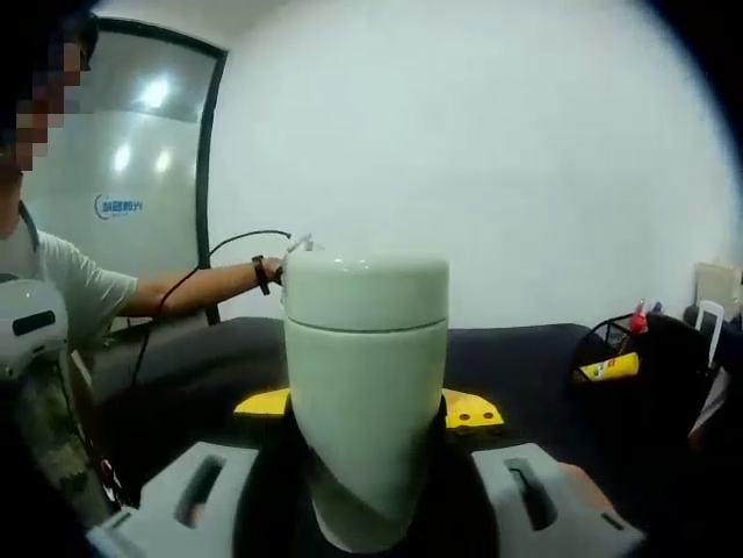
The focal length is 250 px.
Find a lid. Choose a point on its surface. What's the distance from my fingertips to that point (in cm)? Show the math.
Where the fingertips would meet: pixel (390, 378), depth ≈ 12.8 cm
Lid: pixel (380, 291), depth ≈ 6.3 cm
Forward = object depth - fingertip depth = 6.3 - 12.8 = -6.5 cm
Right of the fingertips ≈ -0.9 cm
Down from the fingertips ≈ -5.2 cm
Distance = √(forward² + right² + down²) = √((-6.5)² + (-0.9)² + (-5.2)²) = 8.4 cm
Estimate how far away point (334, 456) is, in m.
0.071
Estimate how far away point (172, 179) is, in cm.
76.4
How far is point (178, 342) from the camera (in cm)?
58.5
